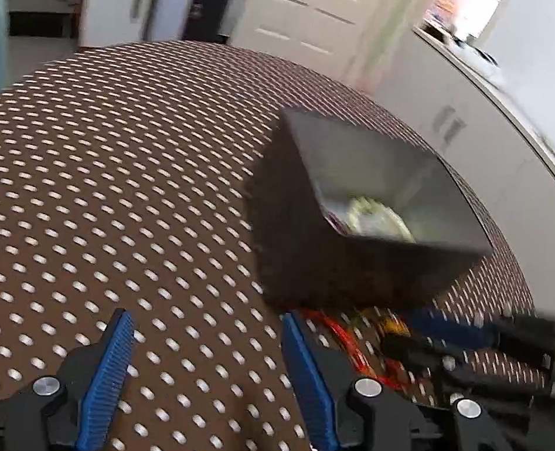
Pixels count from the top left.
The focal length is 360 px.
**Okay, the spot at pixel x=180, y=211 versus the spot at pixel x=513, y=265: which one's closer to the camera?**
The spot at pixel x=180, y=211 is nearer.

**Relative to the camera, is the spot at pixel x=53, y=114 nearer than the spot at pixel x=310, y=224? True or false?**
false

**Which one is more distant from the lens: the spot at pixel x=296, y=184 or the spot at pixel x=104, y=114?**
The spot at pixel x=104, y=114 is the more distant one.

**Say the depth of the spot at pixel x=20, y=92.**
I'd say 0.211 m.

